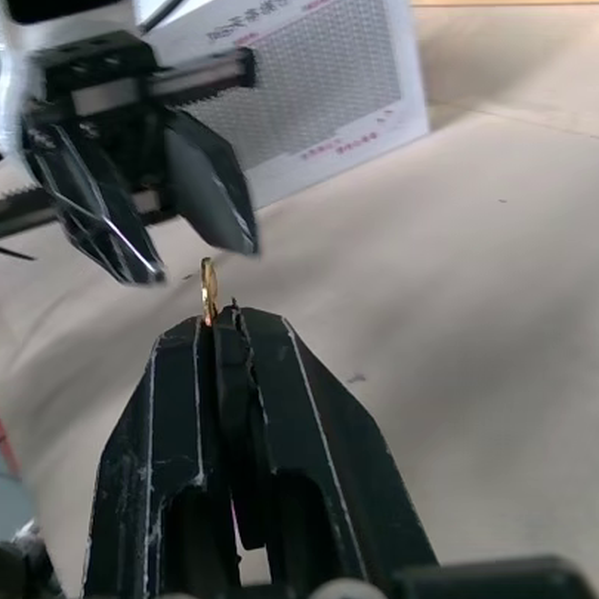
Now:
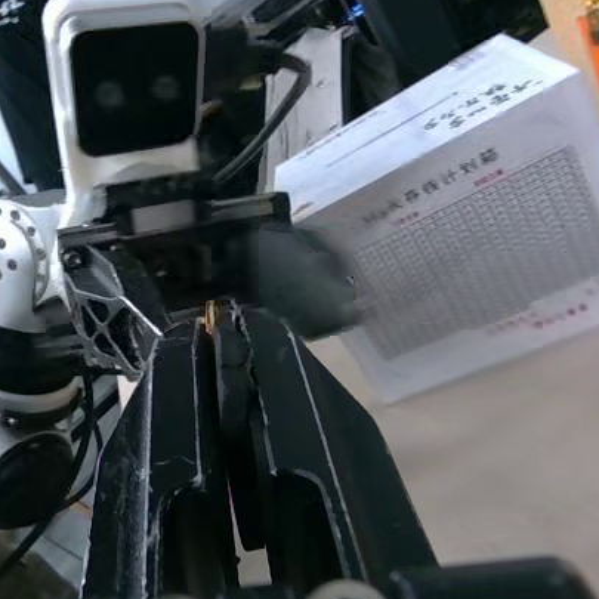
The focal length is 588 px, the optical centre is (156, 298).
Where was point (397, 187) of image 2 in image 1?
[239, 5]
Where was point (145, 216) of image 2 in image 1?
moved
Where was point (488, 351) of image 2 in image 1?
[300, 173]
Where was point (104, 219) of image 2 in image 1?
moved
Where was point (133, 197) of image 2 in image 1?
moved
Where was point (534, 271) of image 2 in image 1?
[342, 98]
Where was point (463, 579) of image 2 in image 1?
on the gripper
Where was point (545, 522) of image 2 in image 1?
[341, 294]
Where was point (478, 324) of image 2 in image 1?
[294, 148]
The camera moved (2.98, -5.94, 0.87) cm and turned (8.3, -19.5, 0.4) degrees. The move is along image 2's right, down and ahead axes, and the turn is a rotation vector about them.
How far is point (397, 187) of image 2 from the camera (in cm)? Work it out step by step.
Same point in image 1: (239, 5)
Lens distortion: small
With the camera's turn undone = (239, 5) rotated by (-8.3, 19.5, -0.4) degrees = (448, 78)
Parallax in y = 78 - 187 = -109 px
Pixels from centre = 78 - 298 = -220 px
Depth = (focal length * move down - pixels from centre * move ahead) / parallax = (588 * (-5.94) - (-220) * 0.87) / (-109) = (-3492.72 - (-191.4)) / (-109) = -3301.32 / (-109) = 30.3 cm
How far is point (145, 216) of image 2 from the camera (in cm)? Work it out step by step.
Same point in image 1: it moved, so can't triangulate
Depth ~ 18.5 cm
